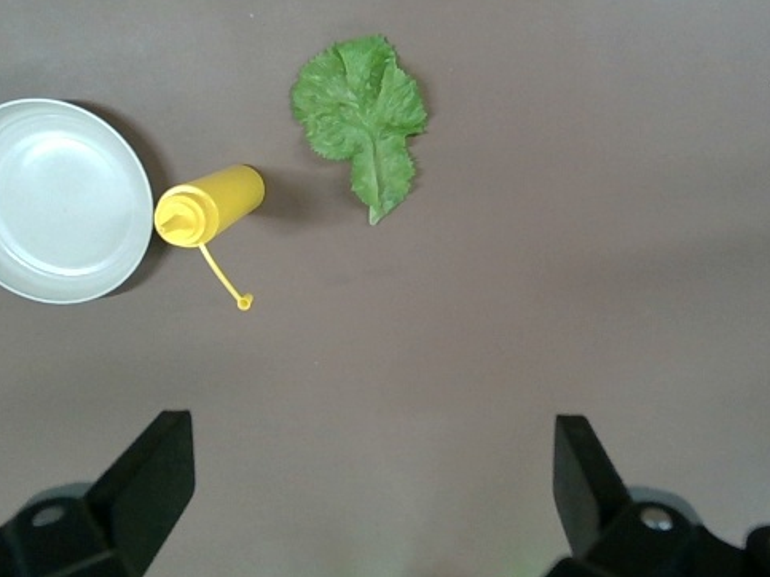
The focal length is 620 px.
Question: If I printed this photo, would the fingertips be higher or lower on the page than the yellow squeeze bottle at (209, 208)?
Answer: lower

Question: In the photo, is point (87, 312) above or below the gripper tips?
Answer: above

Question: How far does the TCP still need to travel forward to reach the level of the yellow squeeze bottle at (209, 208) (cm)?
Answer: 31.4

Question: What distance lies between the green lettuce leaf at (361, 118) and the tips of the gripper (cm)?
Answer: 43.3

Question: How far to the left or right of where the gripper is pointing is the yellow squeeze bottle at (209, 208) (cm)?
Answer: left: 14.7

